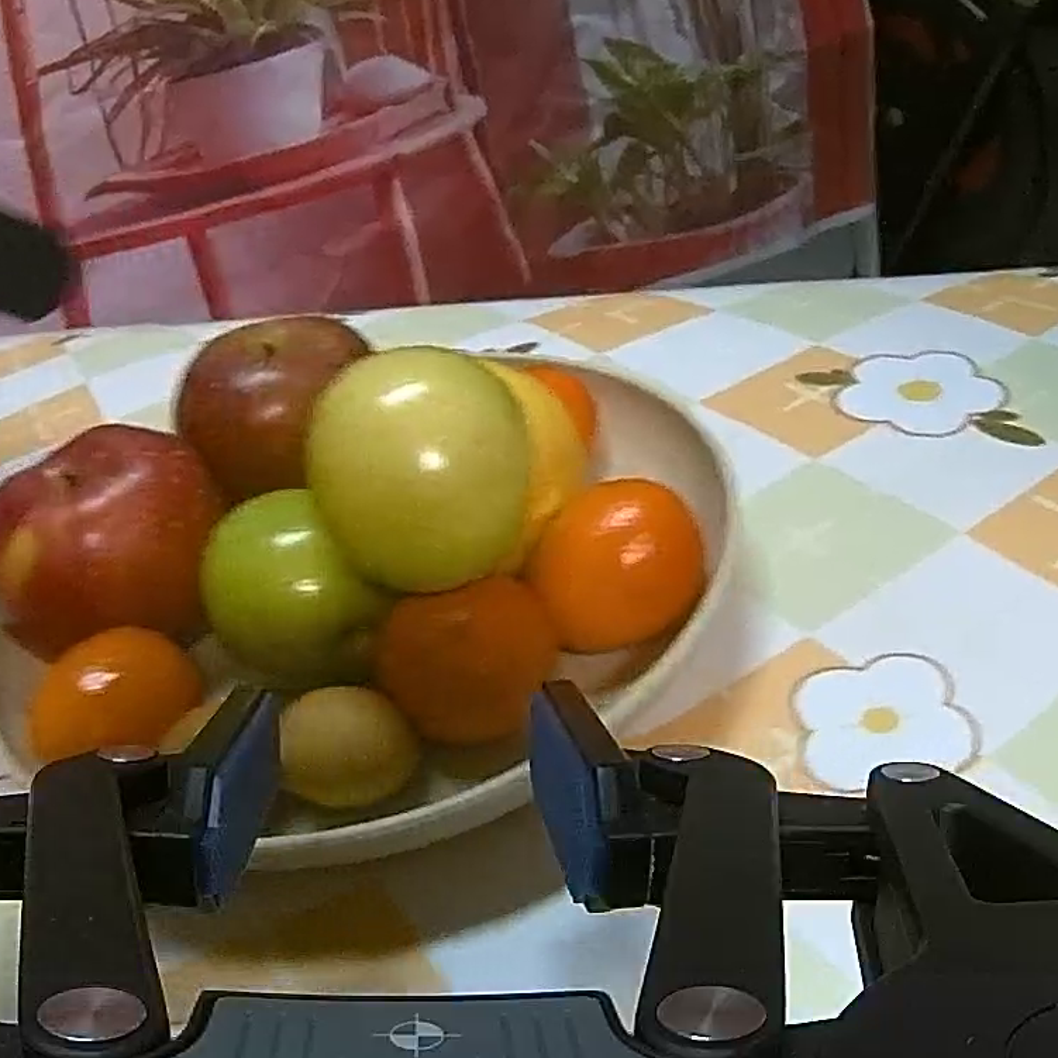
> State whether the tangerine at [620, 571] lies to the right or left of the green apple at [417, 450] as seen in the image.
right
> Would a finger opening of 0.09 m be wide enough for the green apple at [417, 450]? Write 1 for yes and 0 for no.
1
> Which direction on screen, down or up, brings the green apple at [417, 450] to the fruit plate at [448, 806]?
down
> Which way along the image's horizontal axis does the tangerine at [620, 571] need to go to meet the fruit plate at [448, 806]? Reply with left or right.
left
